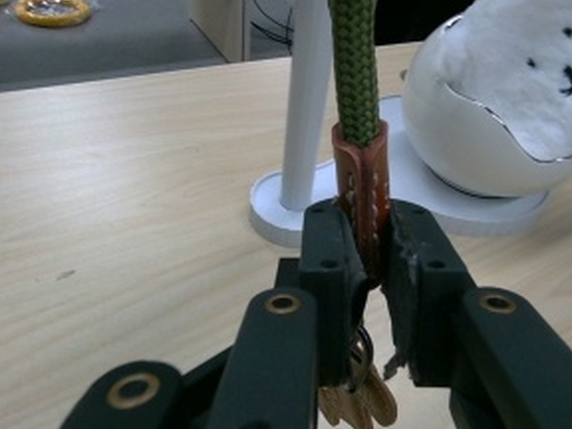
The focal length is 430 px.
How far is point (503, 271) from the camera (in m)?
0.28
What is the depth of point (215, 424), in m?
0.05
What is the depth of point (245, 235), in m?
0.27
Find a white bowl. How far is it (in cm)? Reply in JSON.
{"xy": [467, 147], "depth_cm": 26.1}
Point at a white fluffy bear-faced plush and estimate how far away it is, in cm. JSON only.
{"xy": [565, 46], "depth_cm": 26.0}
